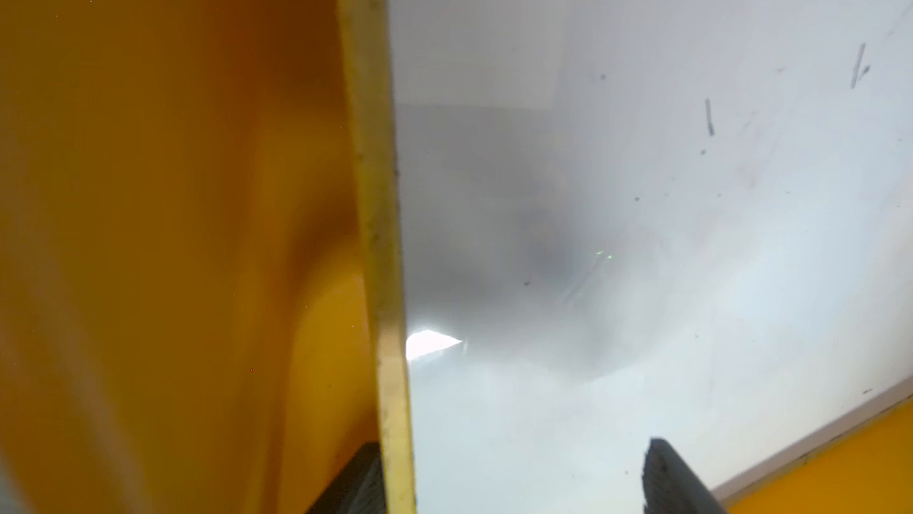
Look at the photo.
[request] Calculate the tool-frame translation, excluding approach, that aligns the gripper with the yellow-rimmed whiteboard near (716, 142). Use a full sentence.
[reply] The alignment correction needed for the yellow-rimmed whiteboard near (716, 142) in the tool frame is 4.3 cm to the right and 6.0 cm up.
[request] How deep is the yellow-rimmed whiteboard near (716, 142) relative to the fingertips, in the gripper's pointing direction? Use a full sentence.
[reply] Counting only the direction the gripper points, the yellow-rimmed whiteboard near (716, 142) is ahead of the jaw tips by 2.8 cm.
